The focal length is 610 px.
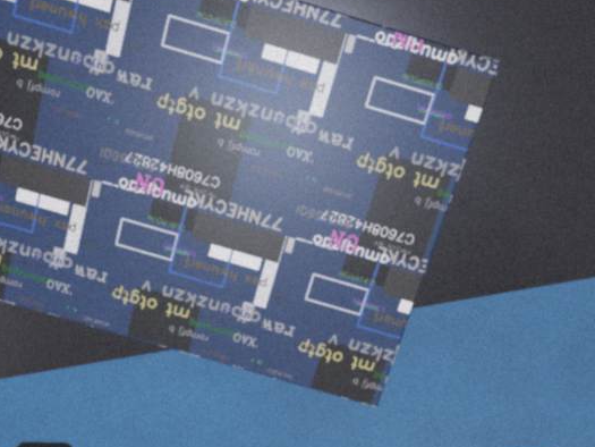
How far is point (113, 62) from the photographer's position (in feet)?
0.656

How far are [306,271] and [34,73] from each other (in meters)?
0.113

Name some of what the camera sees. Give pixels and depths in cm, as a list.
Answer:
- box [190,161]: 20.6 cm

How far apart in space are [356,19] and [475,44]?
0.052m

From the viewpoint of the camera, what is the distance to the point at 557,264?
0.780 ft

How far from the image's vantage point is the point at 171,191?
0.683 ft

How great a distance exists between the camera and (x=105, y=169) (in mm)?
207

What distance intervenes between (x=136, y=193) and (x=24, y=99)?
0.048 m

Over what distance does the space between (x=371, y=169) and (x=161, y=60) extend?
0.255 ft

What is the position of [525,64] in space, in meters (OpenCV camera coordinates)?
(0.082, -0.058, 0.223)

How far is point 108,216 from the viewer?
0.210 meters

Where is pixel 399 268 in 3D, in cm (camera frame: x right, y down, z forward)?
(3.5, 1.6, 21.2)

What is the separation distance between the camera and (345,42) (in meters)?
0.197

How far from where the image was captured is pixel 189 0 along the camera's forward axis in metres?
0.196

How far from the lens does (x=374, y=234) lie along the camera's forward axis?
21.0 cm
